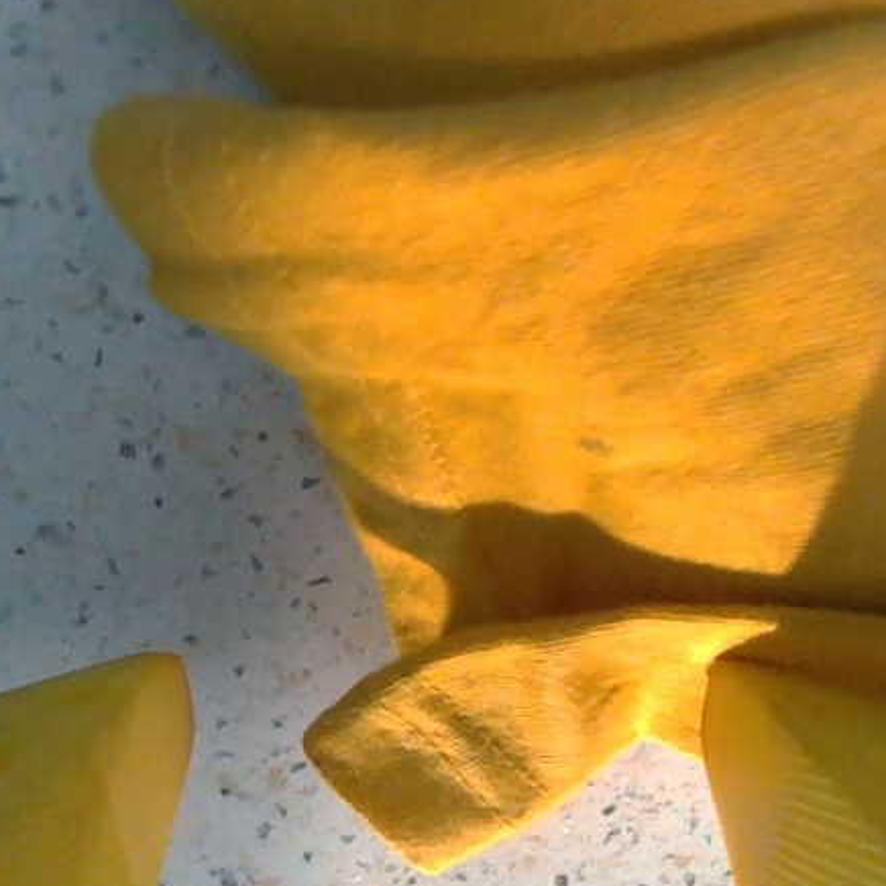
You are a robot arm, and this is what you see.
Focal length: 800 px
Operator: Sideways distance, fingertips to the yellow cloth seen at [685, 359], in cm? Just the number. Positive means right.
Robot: +2.5
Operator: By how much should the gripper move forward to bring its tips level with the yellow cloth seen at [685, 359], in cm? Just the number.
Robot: 0.8
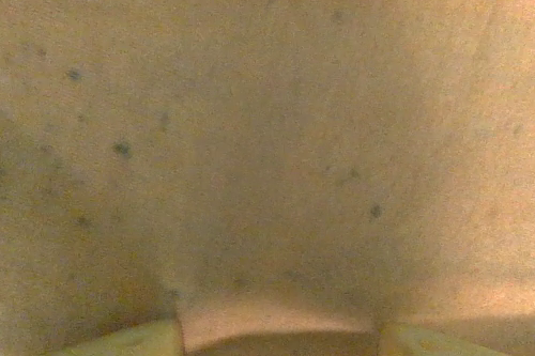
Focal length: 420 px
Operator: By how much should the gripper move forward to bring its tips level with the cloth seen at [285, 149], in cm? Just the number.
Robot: 1.3
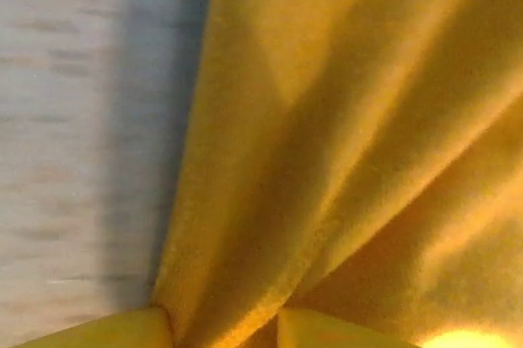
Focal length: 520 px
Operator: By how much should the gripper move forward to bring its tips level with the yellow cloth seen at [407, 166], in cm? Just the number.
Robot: 1.2
